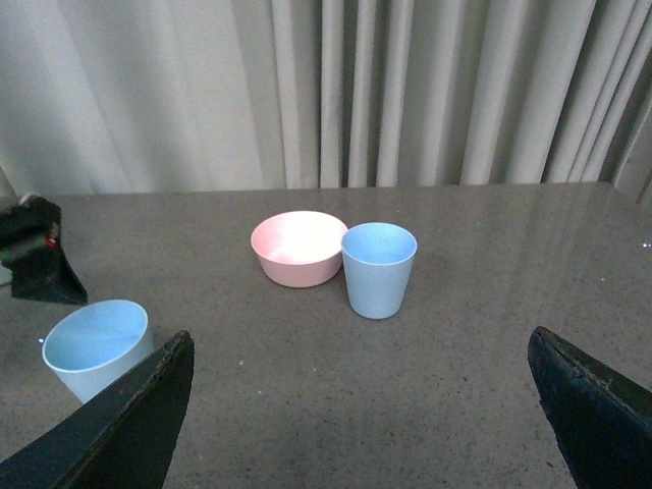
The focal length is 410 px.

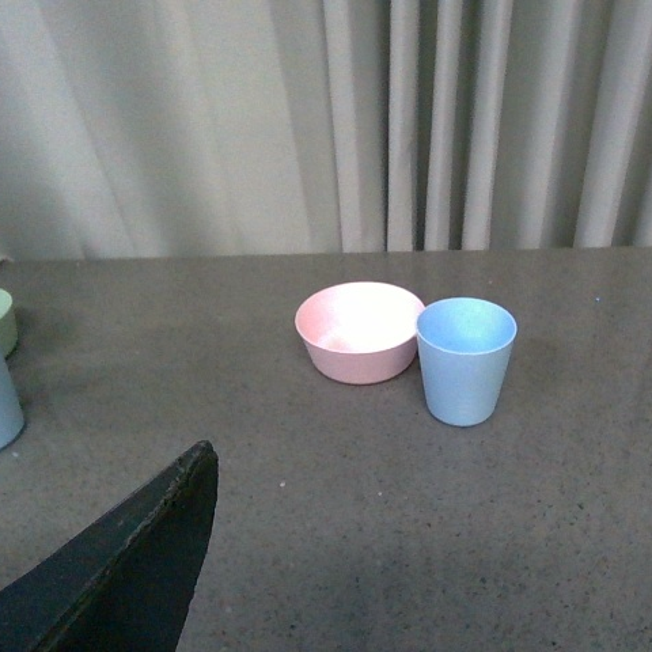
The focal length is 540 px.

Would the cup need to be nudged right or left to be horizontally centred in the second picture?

Left.

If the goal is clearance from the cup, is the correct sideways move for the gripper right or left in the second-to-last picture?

Right.

